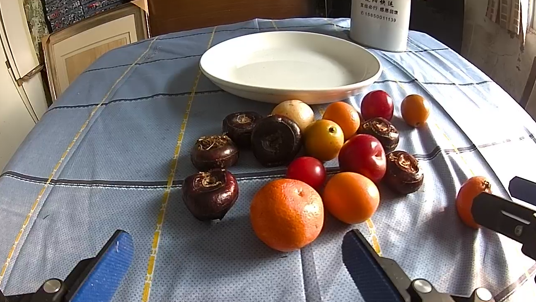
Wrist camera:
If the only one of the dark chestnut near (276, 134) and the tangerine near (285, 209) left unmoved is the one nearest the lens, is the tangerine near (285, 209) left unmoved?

yes

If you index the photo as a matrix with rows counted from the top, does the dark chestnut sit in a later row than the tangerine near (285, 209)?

no

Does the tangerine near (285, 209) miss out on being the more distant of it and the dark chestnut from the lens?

yes

